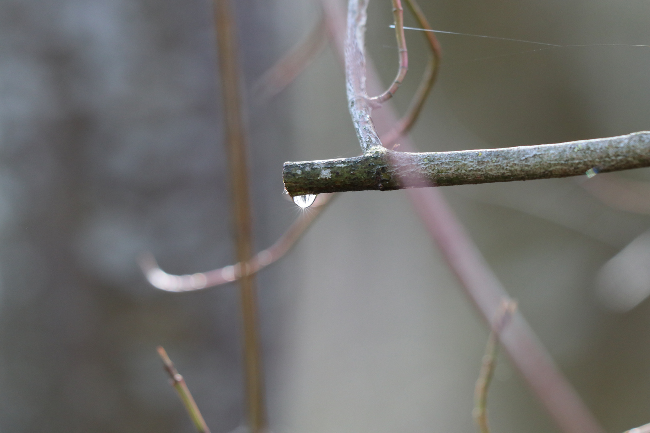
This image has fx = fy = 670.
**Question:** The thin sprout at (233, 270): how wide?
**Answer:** 0.1 in.

